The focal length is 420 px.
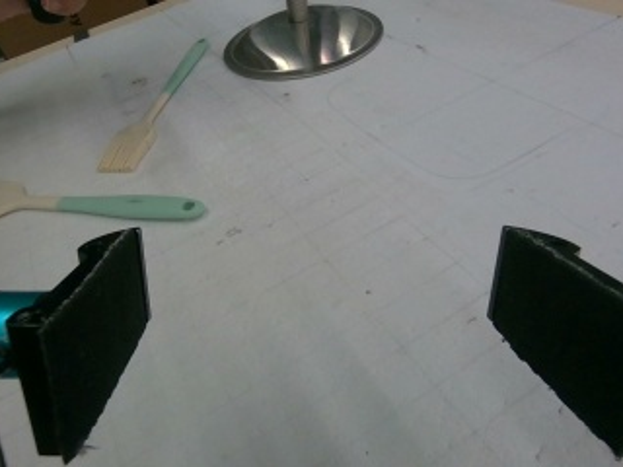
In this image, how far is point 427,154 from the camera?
0.260 metres

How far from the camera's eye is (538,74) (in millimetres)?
304

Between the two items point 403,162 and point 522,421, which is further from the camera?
point 403,162

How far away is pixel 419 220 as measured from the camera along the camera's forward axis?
22.4 cm

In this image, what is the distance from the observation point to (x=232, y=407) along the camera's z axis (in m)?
0.168

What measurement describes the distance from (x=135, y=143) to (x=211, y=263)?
5.66 inches

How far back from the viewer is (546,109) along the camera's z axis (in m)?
0.276

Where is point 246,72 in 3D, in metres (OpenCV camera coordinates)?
(-0.057, -0.138, 0.360)

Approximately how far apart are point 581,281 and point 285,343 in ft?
0.425

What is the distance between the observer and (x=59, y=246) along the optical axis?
0.800 feet

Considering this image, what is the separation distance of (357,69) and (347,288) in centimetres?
21.3

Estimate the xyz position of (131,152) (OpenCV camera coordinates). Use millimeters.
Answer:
(-132, -59, 300)

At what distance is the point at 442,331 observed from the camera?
0.181 meters

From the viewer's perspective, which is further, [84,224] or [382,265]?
[84,224]

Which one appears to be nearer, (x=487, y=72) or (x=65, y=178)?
(x=65, y=178)

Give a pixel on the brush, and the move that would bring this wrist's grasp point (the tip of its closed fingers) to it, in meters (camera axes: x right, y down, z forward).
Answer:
(154, 107), offset (-0.129, -0.110, 0.227)

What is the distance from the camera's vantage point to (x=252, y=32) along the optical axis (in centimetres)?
40.1
